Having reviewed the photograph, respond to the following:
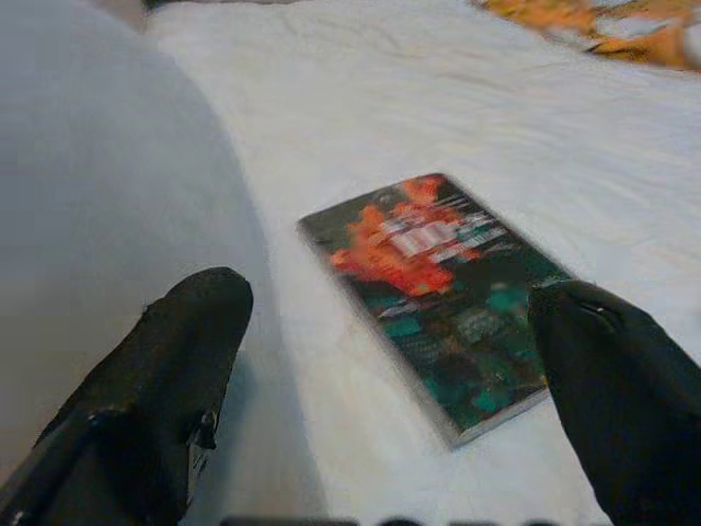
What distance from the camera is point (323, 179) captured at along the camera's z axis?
44.8 cm

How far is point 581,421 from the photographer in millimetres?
80

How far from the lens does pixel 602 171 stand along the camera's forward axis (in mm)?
479

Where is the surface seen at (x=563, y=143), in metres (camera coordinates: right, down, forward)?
(0.247, -0.141, 0.527)

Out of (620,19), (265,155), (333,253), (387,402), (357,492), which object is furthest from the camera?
(620,19)

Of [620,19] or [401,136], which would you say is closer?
[401,136]

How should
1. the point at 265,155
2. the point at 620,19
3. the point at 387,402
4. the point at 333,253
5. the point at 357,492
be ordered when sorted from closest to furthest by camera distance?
the point at 357,492 < the point at 387,402 < the point at 333,253 < the point at 265,155 < the point at 620,19

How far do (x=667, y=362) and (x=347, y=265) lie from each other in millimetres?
271

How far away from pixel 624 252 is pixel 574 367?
0.349 m

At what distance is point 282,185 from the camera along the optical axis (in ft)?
1.427

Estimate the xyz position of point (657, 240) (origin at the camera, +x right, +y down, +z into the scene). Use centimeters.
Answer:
(26.5, -1.9, 38.9)

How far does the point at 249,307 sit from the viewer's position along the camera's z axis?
0.345ft

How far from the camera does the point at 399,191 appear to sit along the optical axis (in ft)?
1.320

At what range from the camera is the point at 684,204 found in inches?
17.12

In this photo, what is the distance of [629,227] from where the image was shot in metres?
0.403

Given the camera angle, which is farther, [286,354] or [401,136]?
[401,136]

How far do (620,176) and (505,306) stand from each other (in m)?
0.270

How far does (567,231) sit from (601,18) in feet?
2.538

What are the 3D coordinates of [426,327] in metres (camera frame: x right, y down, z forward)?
(0.047, 0.042, 0.290)

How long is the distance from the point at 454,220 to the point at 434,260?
5.2 cm

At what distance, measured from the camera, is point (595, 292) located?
0.084 m

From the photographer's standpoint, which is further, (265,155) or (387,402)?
(265,155)

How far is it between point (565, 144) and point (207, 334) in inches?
21.57
